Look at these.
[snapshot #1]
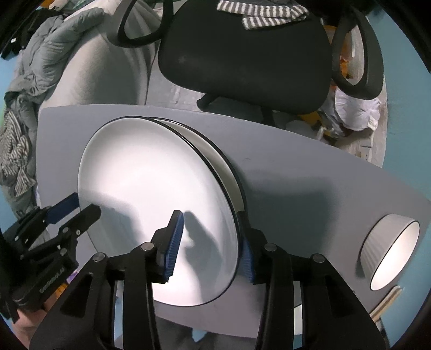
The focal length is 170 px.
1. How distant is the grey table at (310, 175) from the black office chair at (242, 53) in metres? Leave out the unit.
0.326
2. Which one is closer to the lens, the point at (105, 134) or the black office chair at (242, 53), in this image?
point at (105, 134)
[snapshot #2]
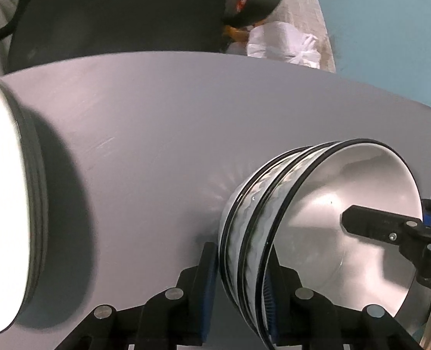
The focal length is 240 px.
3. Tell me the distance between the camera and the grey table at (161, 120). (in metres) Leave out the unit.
0.149
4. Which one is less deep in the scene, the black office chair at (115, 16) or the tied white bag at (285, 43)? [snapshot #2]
black office chair
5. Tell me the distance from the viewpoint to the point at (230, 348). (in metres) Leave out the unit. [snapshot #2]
0.154
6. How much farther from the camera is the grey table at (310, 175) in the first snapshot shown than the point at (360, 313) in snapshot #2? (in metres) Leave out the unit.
0.080
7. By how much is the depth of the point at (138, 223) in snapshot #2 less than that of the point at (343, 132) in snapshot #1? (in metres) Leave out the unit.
0.329
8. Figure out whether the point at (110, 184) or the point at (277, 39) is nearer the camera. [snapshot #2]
point at (110, 184)
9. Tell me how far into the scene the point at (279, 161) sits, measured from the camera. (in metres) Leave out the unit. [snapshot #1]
0.141
